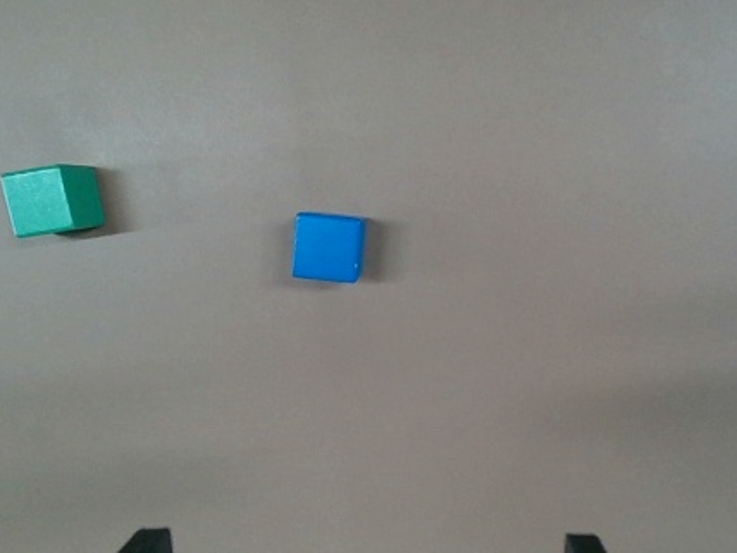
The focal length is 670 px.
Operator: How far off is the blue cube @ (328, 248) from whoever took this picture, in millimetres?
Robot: 516 millimetres.
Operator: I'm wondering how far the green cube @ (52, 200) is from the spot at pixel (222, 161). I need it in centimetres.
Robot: 13.1 centimetres.
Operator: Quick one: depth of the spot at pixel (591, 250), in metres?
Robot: 0.535 metres.
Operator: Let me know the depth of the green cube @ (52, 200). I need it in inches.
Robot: 20.7 inches.
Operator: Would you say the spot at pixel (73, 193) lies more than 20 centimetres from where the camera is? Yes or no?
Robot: Yes.
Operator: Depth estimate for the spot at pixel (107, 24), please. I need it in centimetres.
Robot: 55.5 centimetres.
